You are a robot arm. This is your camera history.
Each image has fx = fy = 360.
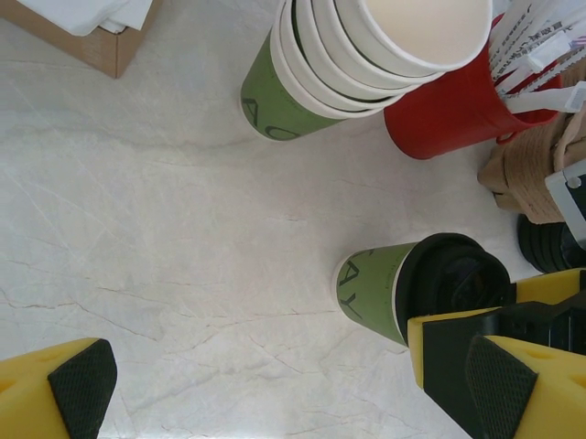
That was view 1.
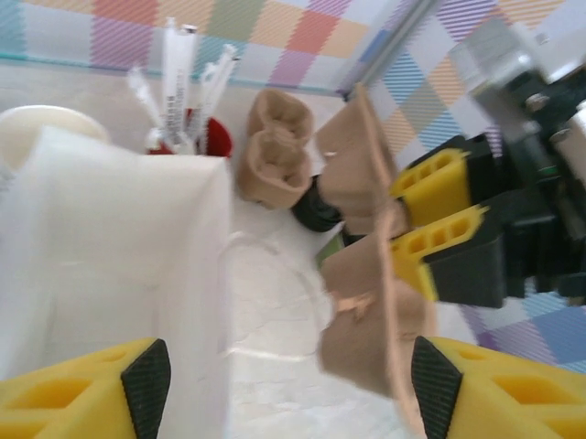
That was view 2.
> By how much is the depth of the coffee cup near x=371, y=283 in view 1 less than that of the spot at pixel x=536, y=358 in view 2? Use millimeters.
410 millimeters
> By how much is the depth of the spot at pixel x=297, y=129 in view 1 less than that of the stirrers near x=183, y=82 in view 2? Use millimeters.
190 millimeters
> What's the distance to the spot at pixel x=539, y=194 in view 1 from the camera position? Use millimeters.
353 millimeters
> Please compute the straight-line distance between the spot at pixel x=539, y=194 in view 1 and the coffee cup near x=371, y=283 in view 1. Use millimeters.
221 millimeters
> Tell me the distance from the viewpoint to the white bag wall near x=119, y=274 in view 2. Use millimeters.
436 millimeters
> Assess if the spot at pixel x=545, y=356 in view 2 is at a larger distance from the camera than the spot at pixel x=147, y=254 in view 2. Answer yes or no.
yes
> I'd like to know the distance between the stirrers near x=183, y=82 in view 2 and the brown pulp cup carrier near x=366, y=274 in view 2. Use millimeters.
385 millimeters
